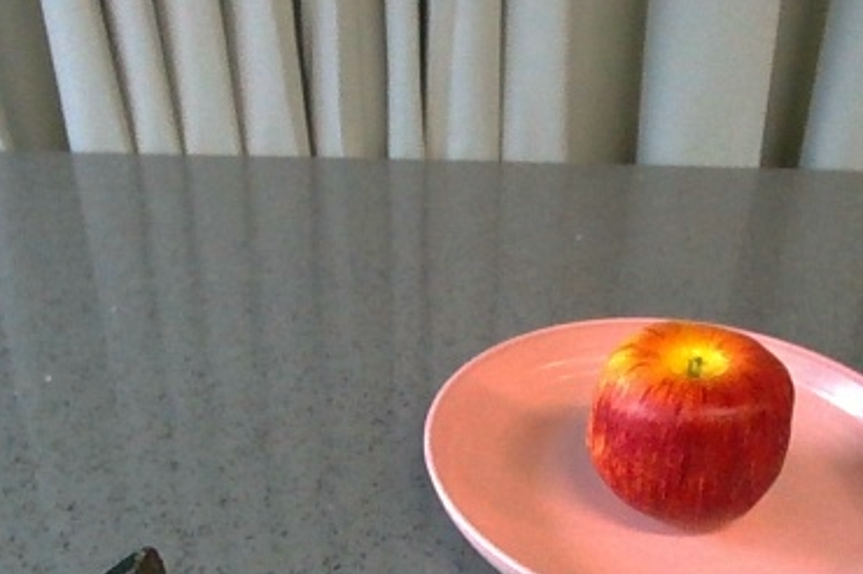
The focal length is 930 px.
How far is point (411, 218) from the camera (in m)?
0.62
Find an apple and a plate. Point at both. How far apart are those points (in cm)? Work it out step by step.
Apple: at (691, 425), depth ≈ 30.1 cm
Plate: at (509, 491), depth ≈ 35.0 cm
Offset in the image plane ≈ 6.3 cm
Depth offset = 35.0 - 30.1 = 4.9 cm
Total distance = √(offset in the image plane² + depth offset²) = √(6.3² + 4.9²) = 8.0 cm
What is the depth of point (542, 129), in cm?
71.5
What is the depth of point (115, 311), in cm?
49.4
